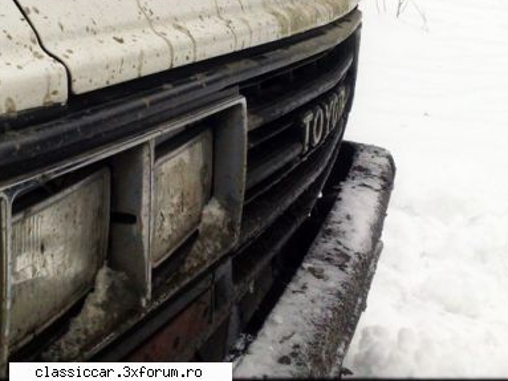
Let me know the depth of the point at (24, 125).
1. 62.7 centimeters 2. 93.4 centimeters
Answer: 2.
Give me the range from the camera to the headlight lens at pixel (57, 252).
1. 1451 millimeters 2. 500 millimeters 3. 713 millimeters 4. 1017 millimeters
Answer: 4.
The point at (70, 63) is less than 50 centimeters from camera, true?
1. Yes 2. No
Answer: 2.
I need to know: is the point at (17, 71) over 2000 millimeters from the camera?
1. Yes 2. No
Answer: 2.
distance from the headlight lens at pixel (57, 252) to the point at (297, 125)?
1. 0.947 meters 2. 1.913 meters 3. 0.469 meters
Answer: 3.
